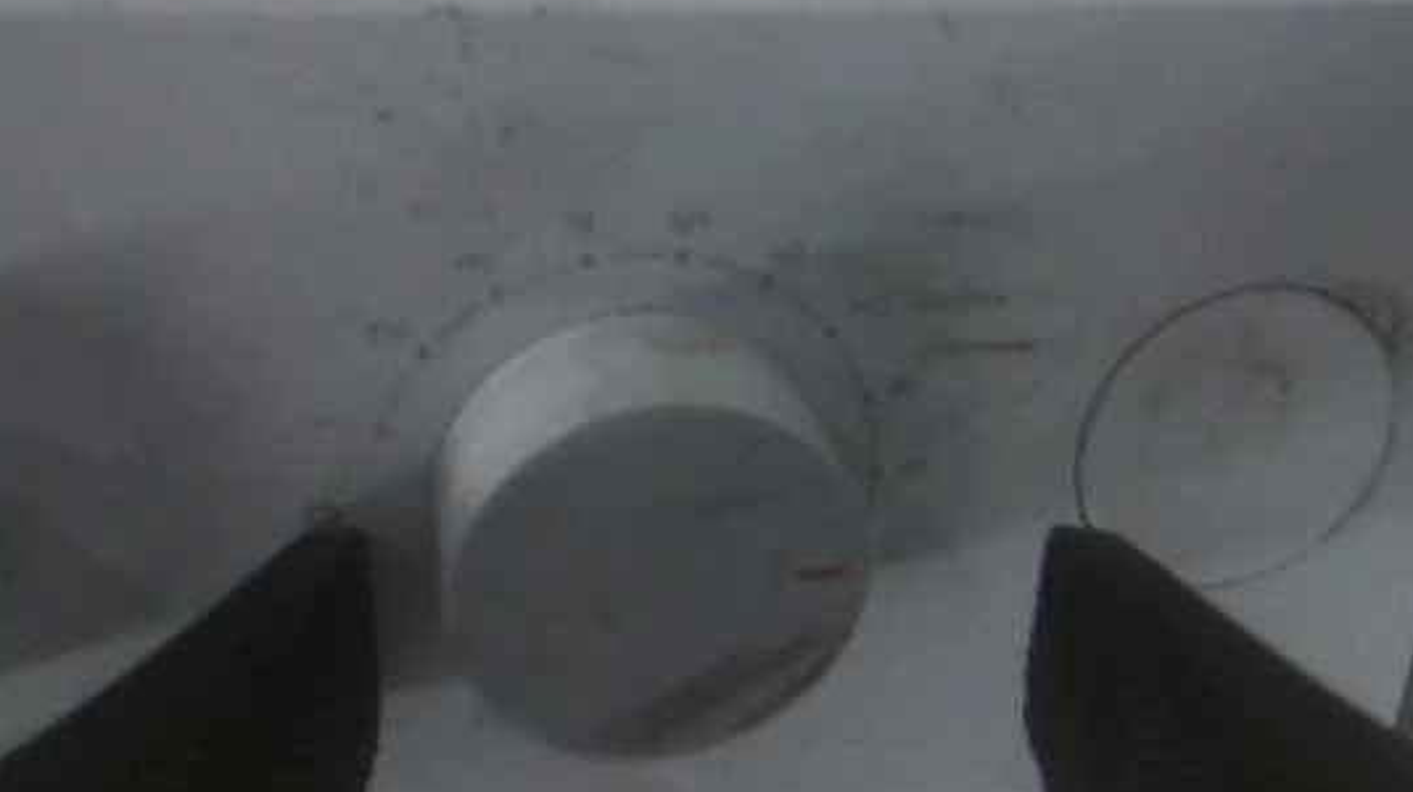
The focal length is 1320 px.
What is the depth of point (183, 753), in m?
0.08
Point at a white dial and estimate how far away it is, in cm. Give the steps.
Position in the image: (651, 529)
Edge pixels: (653, 312), (653, 751)
Span in pixels = 751 − 312 = 439 px
True span ≈ 3.9 cm
Depth = focal length × true span / span in pixels = 1320 × 3.9 / 439 = 11.7 cm
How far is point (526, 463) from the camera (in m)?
0.11
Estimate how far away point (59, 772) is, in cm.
7.8
